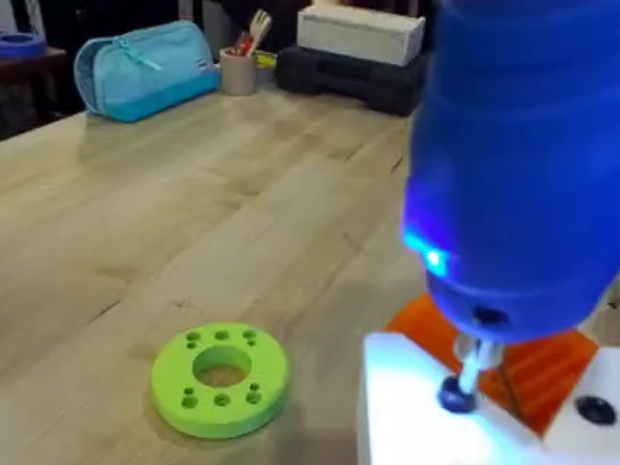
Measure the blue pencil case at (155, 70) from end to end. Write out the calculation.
Real span ≈ 19.8 cm
Edge pixels: (78, 87), (211, 59)
Span in the image = √((211 − 78)² + (87 − 59)²) = 136 px
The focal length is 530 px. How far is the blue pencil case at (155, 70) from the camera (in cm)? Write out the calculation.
Distance from the camera = focal length × real span ÷ span in the image = 530 × 19.8 ÷ 136 = 77.2 cm
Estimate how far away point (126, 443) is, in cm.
32.2
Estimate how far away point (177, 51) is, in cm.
75.6
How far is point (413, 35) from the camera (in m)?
0.852
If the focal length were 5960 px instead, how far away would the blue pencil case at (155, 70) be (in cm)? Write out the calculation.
Distance from the camera = focal length × real span ÷ span in the image = 5960 × 19.8 ÷ 136 = 867.7 cm
